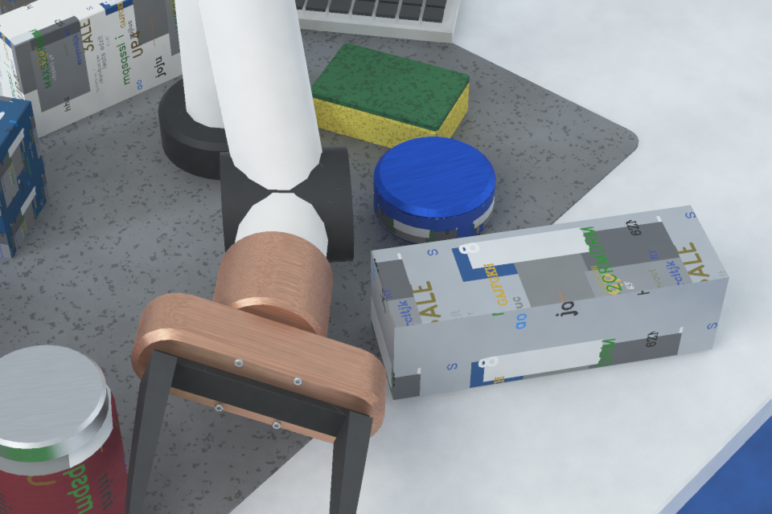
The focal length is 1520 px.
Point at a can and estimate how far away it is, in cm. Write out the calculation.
Position in the image: (433, 189)
Edge pixels: (373, 190), (494, 190)
Size in pixels = 494 - 373 = 121 px
True size ~ 8.4 cm
Depth = focal length * true size / size in pixels = 1520 * 8.4 / 121 = 105.5 cm
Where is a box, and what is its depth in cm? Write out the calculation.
Position in the image: (544, 300)
Edge pixels: (372, 326), (726, 271)
Size in pixels = sqrt((726 - 372)**2 + (326 - 271)**2) = 358 px
True size ~ 22.4 cm
Depth = focal length * true size / size in pixels = 1520 * 22.4 / 358 = 95.1 cm
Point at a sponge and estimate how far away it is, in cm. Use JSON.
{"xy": [388, 97], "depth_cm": 111.5}
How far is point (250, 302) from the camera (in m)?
0.85
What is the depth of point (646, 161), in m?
1.12
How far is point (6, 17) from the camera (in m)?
1.09
